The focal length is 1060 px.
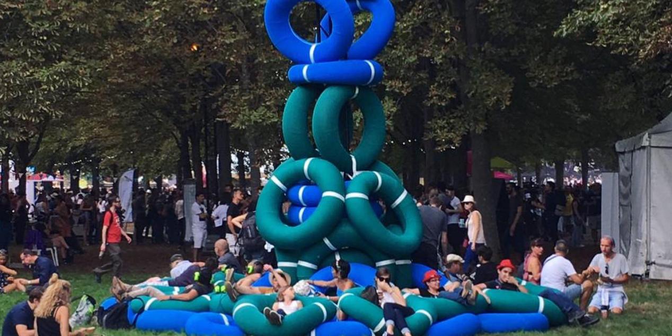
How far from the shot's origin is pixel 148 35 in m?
25.1

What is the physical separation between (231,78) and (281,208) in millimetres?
13438

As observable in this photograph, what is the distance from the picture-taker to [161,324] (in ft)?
46.6

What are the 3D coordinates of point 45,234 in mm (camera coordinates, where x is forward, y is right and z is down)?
(26234, -7189, 1641)

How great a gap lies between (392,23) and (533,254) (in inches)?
161

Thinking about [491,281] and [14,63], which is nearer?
[491,281]

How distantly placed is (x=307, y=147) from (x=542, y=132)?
48.8ft

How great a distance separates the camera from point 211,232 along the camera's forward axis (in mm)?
26234

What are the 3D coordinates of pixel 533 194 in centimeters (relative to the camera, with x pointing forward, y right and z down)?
(3108, 581, 79)

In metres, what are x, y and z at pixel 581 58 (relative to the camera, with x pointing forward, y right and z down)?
(23.81, 5.51, -2.46)

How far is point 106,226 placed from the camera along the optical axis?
2086 centimetres

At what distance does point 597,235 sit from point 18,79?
1793 cm

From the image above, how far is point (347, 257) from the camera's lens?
50.2ft

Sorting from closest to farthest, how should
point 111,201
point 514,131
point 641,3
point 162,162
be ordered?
point 641,3
point 111,201
point 514,131
point 162,162

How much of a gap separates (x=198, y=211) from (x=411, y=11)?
21.7 feet

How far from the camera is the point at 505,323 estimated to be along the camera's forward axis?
13.8 m

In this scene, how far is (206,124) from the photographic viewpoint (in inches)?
1178

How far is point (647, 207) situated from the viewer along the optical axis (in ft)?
64.9

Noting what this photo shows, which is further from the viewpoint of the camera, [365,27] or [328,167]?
[365,27]

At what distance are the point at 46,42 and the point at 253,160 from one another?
6.68 m

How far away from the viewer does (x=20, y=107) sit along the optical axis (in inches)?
871

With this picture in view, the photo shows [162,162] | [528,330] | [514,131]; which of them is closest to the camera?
[528,330]
